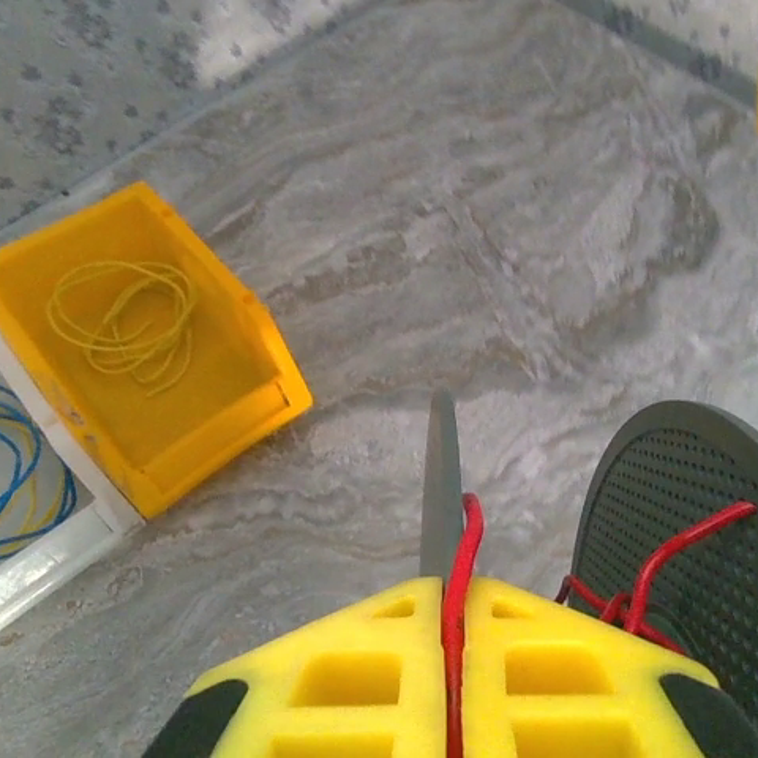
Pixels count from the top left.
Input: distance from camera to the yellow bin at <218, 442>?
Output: 36.9 cm
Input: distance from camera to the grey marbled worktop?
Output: 51.6 cm
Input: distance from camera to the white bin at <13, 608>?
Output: 32.3 cm
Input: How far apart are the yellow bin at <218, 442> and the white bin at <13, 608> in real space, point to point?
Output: 13.3 cm
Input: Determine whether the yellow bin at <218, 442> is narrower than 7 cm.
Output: Nope
